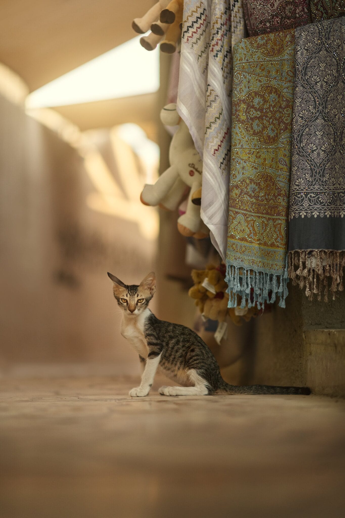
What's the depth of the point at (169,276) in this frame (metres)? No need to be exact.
It's about 2.5 m away.
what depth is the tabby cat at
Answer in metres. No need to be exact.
1.7 m or so.
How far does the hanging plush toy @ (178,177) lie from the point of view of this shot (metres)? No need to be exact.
Around 2.0 m.
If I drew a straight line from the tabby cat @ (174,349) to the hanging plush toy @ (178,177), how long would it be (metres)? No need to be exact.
Somewhere around 0.5 m.
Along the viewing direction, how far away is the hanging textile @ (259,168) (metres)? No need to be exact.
I'd estimate 1.6 m.
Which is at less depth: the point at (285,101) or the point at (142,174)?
The closer one is the point at (285,101).
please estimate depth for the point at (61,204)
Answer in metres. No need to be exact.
Depth: 2.4 m.
